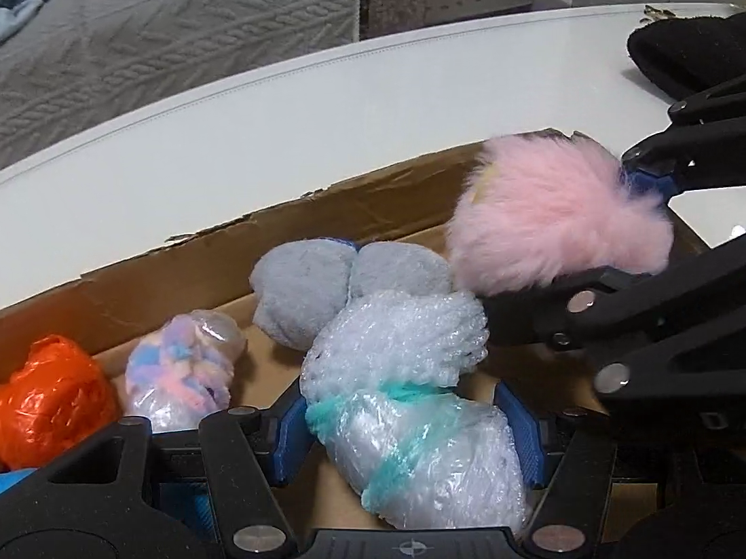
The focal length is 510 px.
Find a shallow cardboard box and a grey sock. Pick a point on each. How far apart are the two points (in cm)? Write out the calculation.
Shallow cardboard box: pixel (125, 300), depth ≈ 15.5 cm
Grey sock: pixel (302, 279), depth ≈ 15.0 cm
Offset across the image ≈ 6.6 cm
Depth offset = 15.5 - 15.0 = 0.5 cm
Total distance = √(offset across the image² + depth offset²) = √(6.6² + 0.5²) = 6.6 cm
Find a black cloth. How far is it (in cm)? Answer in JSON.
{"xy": [686, 55], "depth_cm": 28.3}
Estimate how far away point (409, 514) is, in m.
0.108
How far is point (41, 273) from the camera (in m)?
0.206
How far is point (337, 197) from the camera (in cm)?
17.2
